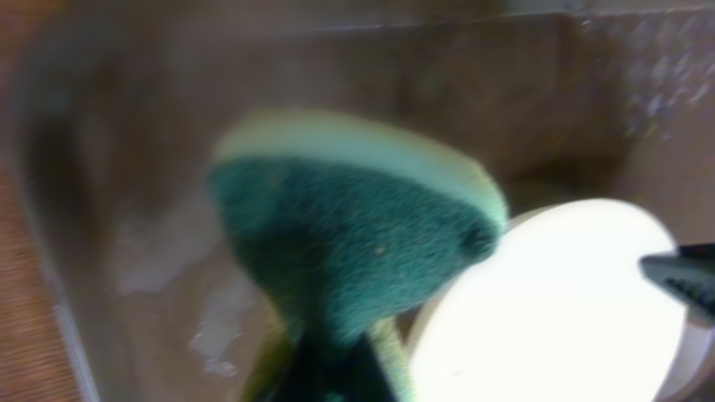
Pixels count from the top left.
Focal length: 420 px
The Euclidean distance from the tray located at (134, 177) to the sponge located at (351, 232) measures 107 mm.
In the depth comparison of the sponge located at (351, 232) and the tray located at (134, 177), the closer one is the sponge.
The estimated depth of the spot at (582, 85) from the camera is 212 mm.
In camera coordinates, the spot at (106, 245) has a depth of 148 mm.
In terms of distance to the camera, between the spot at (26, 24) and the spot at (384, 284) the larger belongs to the spot at (26, 24).
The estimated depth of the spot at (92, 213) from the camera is 143 mm.
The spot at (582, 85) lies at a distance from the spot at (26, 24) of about 234 mm.
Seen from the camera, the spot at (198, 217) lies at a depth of 158 mm.
